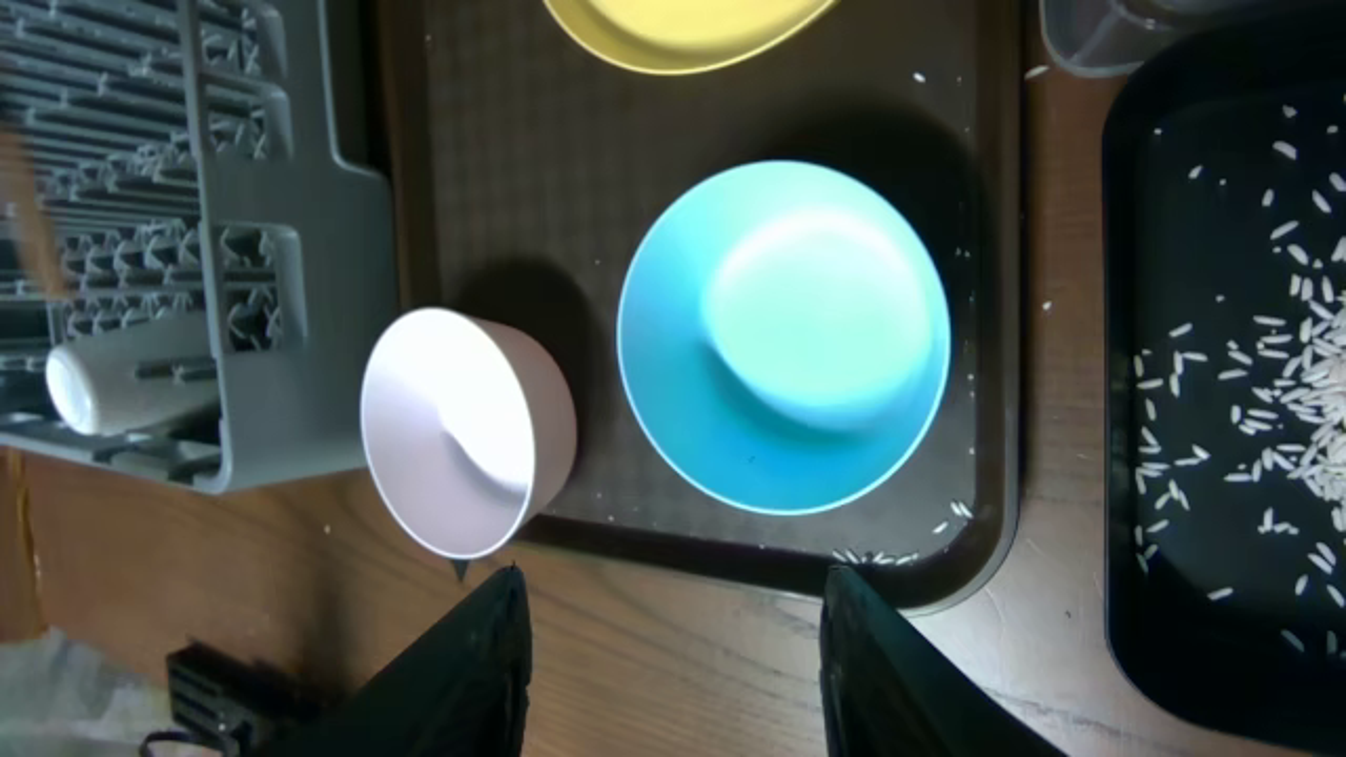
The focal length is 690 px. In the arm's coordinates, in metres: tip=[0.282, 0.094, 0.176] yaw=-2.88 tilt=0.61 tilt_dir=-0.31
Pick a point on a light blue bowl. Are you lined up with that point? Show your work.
Light blue bowl: pixel (783, 316)
Spot straight below the gripper: (900, 439)
Offset right in the picture ≈ -0.052 m
Offset up in the picture ≈ 0.038 m
Picture right, in the arm's axes = (cos(yaw), sin(yaw)) = (cos(-2.88), sin(-2.88)) = (-0.966, -0.259)
Picture up, in the arm's axes = (-sin(yaw), cos(yaw)) = (0.259, -0.966)
Move = offset right × picture right + offset up × picture up = -0.052 × (-0.966, -0.259) + 0.038 × (0.259, -0.966) = (0.060, -0.023) m
Target = tip + move = (0.282, 0.094) + (0.060, -0.023) = (0.342, 0.071) m
Length of the move = √(0.060² + (-0.023)²) = 0.064 m
Lined up (within 0.02 m)? 0.064 ≥ 0.02, so no
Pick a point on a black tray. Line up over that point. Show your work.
Black tray: pixel (577, 139)
Spot straight below the gripper: (900, 439)
Offset right in the picture ≈ -0.158 m
Offset up in the picture ≈ 0.118 m
Picture right, in the arm's axes = (cos(yaw), sin(yaw)) = (cos(-2.88), sin(-2.88)) = (-0.966, -0.259)
Picture up, in the arm's axes = (-sin(yaw), cos(yaw)) = (0.259, -0.966)
Move = offset right × picture right + offset up × picture up = -0.158 × (-0.966, -0.259) + 0.118 × (0.259, -0.966) = (0.183, -0.073) m
Target = tip + move = (0.282, 0.094) + (0.183, -0.073) = (0.465, 0.021) m
Length of the move = √(0.183² + (-0.073)²) = 0.197 m
Lined up to begin with (within 0.02 m)? 0.197 ≥ 0.02, so no
